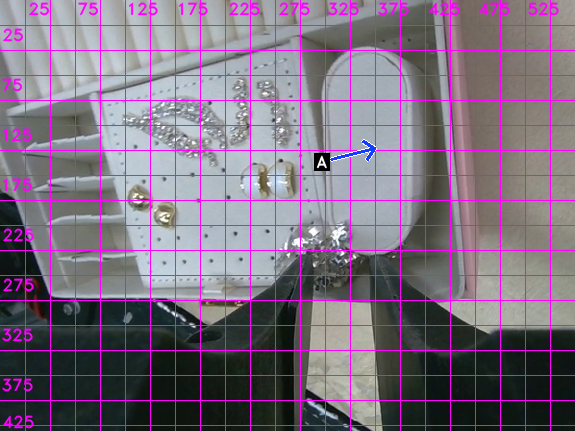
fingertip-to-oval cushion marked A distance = 4 cm
